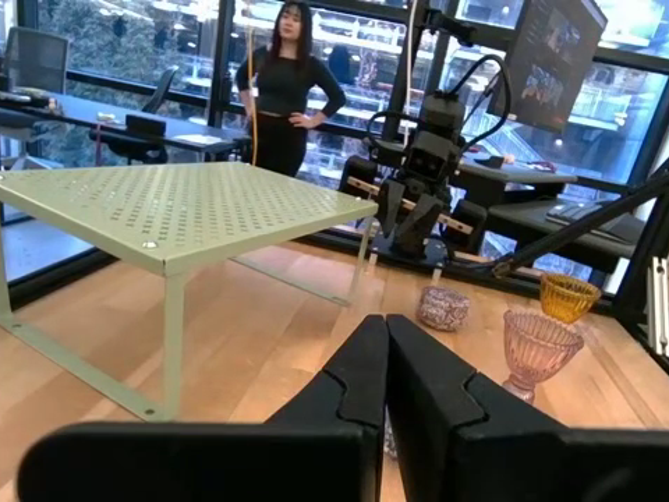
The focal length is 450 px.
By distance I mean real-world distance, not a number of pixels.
### Please estimate how far pixel (630, 230) lies from pixel (301, 412).
Close to 44.6 inches.

### What is the depth value of pixel (340, 229)?
Somewhere near 33.7 inches.

### Does pixel (484, 307) fall at a range of less than 10 inches from the camera?
No

### Tell me if pixel (301, 412) is nearer to the camera than 0.97 inches.
No

